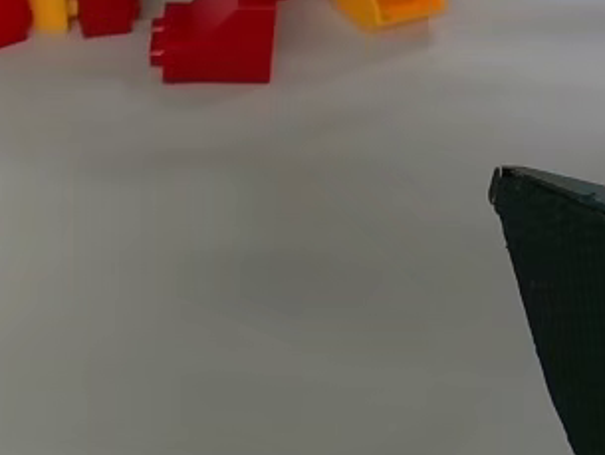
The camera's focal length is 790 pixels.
(1) So how far away from us is pixel x=262, y=12 in this picture?
Solution: That's 249 mm.
(2) I'd like the distance from the camera to pixel x=223, y=22.
Solution: Pixel x=223, y=22 sits about 249 mm away.
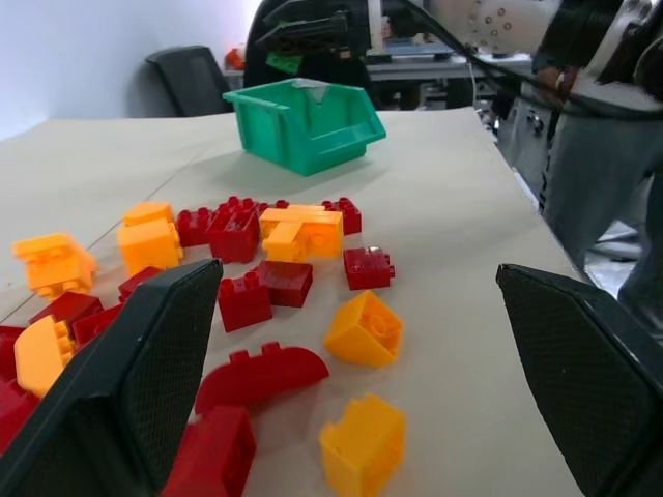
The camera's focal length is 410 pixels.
(3) So how far away from us is pixel x=334, y=208 in this picture?
Solution: That's 346 mm.
(4) I'd like the distance from the camera to pixel x=352, y=164.
Solution: Pixel x=352, y=164 sits about 520 mm away.
